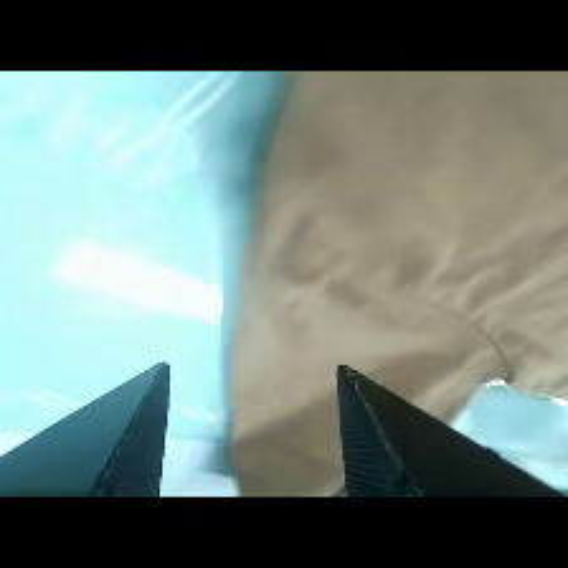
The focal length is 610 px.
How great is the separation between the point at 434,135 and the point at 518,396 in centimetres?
26.8

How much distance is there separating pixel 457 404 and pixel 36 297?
0.966ft

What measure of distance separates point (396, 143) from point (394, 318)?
0.338 feet

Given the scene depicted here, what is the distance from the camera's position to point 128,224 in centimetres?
20.0

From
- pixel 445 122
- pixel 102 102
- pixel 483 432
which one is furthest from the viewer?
pixel 483 432

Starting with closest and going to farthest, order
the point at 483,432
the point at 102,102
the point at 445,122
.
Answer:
1. the point at 102,102
2. the point at 445,122
3. the point at 483,432

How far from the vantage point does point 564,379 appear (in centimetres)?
45.2

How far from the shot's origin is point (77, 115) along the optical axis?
6.69 inches

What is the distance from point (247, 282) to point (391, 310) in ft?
0.300

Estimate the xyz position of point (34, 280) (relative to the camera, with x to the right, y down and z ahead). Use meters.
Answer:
(-0.075, -0.004, 0.198)

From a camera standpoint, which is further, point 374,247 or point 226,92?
point 374,247

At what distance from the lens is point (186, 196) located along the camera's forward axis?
0.668 feet

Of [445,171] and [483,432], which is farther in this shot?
[483,432]

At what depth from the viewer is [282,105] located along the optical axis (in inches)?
7.79

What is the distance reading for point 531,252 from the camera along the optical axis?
32.4 centimetres

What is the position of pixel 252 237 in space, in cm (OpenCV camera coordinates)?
(-0.5, -2.1, 22.9)

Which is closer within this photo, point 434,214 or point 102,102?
point 102,102

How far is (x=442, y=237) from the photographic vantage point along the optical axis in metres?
0.281

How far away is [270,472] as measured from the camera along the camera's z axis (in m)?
0.354

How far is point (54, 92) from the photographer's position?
16.3 cm

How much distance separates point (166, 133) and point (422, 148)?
0.107m

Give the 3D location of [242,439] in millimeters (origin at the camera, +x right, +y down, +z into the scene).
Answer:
(-12, 76, 318)

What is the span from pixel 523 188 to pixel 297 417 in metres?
0.161
